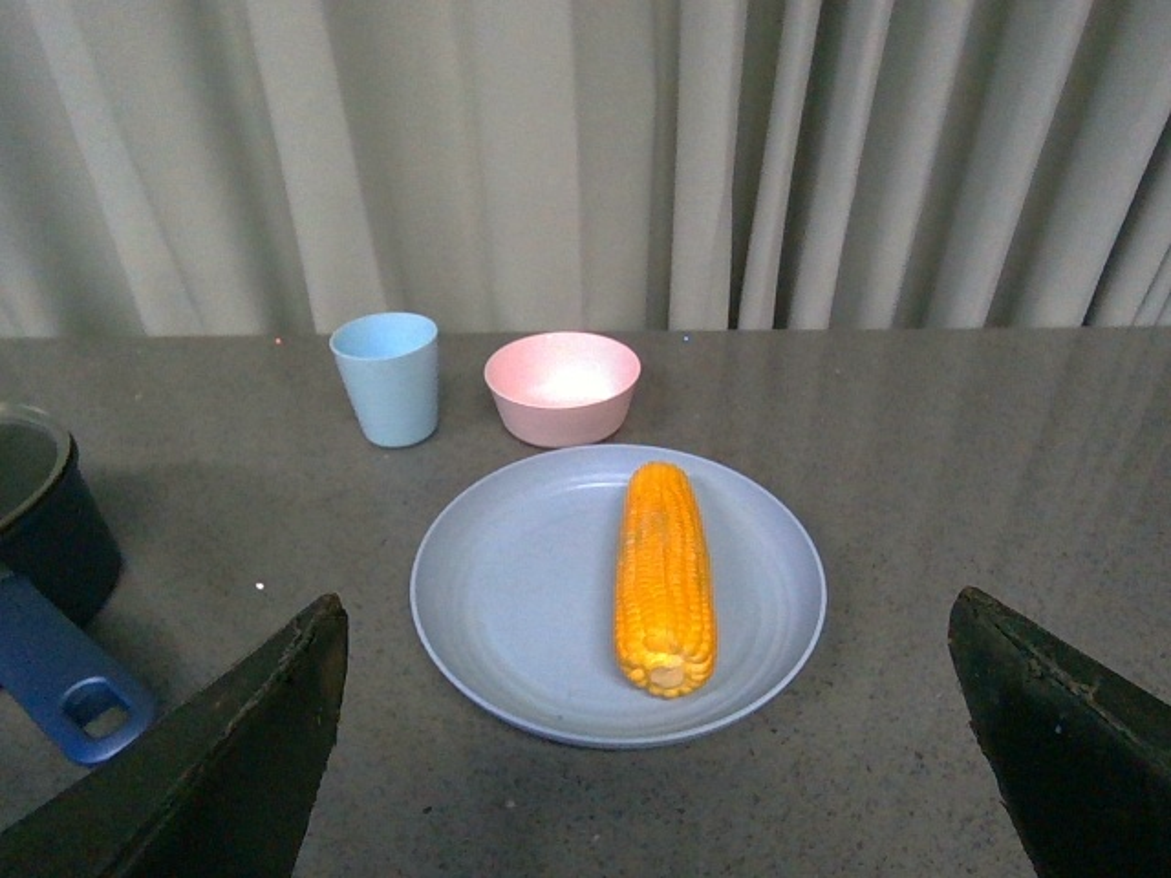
Q: Give me the range from the camera to the cup near (388, 377). (Unit: centimetres) Answer in a sentence.
A: As far as I can tell, the cup near (388, 377) is 50.5 centimeters from the camera.
Q: How wide must the gripper open to fit around the cup near (388, 377)? (Unit: centimetres) Tell me briefly.
A: In reality, the cup near (388, 377) is 6.6 centimeters wide.
Q: From the camera, how far is the plate near (513, 604)? (Unit: centimetres) Answer in a sentence.
A: The distance between the camera and the plate near (513, 604) comes out to 40.6 centimeters.
